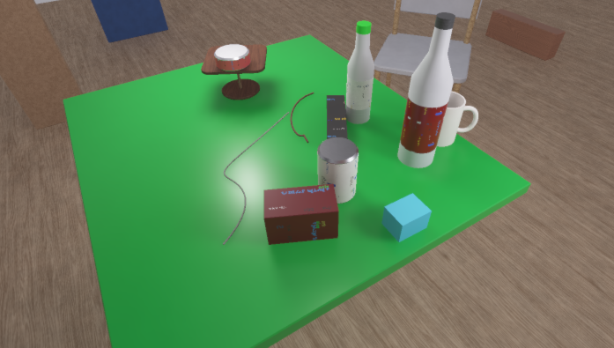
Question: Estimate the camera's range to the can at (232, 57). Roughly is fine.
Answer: About 35 inches from the camera.

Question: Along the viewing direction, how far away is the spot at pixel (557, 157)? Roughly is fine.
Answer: Approximately 75 inches.

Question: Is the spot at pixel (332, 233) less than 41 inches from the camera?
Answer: yes

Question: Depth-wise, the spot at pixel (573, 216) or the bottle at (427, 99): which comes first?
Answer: Looks like the bottle at (427, 99).

